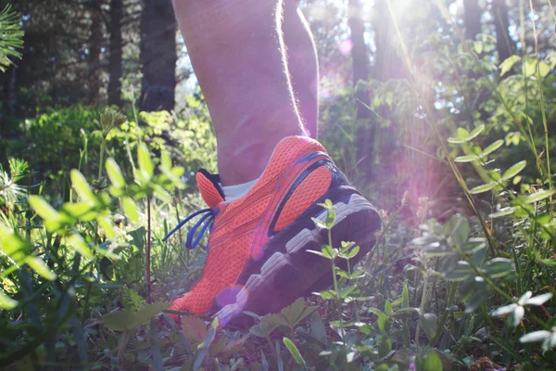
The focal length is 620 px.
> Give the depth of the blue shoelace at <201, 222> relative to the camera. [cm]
About 79.2 cm
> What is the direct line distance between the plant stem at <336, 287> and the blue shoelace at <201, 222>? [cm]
About 33.3 cm
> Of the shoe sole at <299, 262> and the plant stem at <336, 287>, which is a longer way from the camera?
The shoe sole
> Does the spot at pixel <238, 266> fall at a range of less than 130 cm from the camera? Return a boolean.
True
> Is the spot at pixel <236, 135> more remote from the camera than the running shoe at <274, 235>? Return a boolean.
True
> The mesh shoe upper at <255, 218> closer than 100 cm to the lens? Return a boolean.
True
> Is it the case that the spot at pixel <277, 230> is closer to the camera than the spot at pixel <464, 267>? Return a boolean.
False
